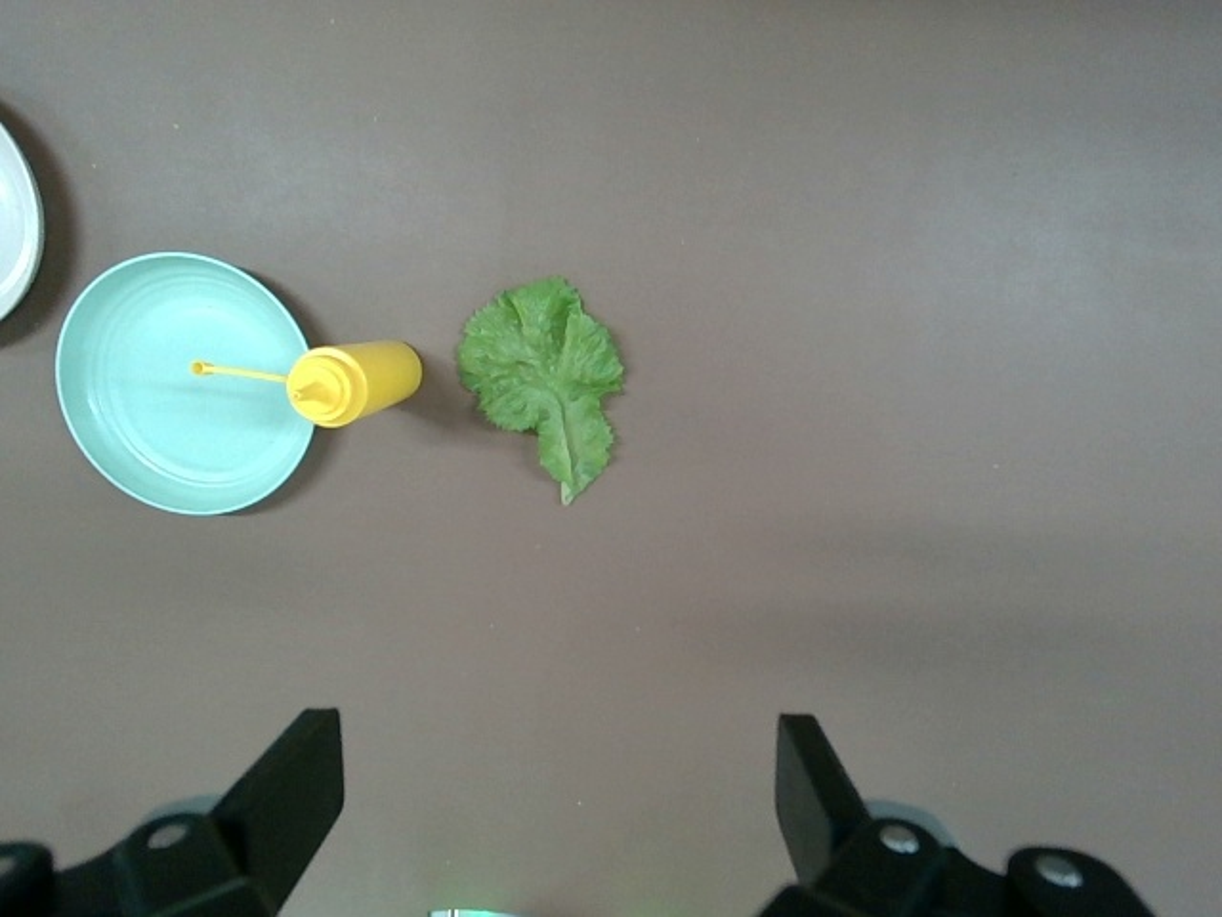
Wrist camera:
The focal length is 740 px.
### If the two vertical halves of the frame changed places, would the mint-green plate at column 193, row 444 be found to the right of the centre line?
yes

### If someone accidentally deleted half the image and the mint-green plate at column 193, row 444 survived, which half went, left or right?
right

